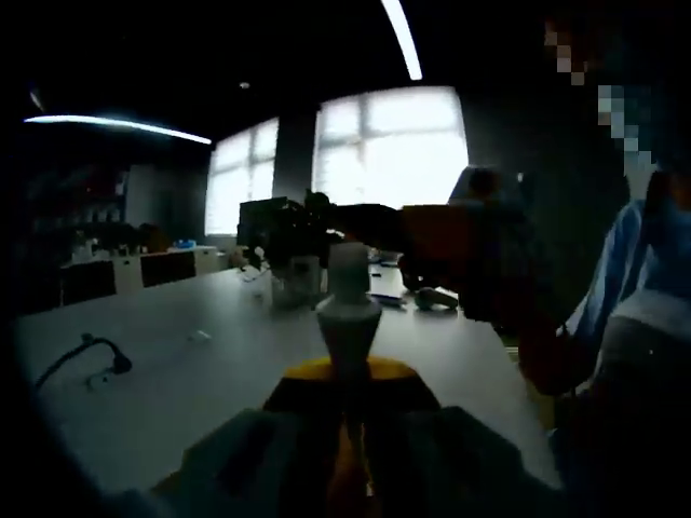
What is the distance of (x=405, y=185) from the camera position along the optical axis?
2.241 meters

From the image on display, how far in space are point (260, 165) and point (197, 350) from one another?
314.3 centimetres

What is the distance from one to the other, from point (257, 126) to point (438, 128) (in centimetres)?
263.4

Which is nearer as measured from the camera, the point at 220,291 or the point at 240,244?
the point at 220,291

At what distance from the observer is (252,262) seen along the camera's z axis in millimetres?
845

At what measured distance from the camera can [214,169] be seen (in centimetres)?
330.0

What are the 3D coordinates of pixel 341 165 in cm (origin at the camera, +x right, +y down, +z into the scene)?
(-12.5, -105.6, 247.2)

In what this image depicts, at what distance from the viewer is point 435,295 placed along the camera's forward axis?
2.011 feet

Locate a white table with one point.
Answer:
(162, 389)

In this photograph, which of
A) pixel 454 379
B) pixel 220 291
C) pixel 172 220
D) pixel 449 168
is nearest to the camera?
pixel 454 379

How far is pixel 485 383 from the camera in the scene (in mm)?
255

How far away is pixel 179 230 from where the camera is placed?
11.755 ft

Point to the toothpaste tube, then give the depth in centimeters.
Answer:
[348,313], 7.6 centimeters

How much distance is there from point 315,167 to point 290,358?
101.45 inches

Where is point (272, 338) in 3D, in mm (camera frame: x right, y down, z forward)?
(-160, 163, 414)

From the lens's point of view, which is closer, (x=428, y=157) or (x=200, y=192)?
(x=428, y=157)

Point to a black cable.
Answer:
(121,364)

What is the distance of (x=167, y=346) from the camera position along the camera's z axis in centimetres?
29.7

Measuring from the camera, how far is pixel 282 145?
2.702 meters

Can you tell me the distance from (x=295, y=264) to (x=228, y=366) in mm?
379
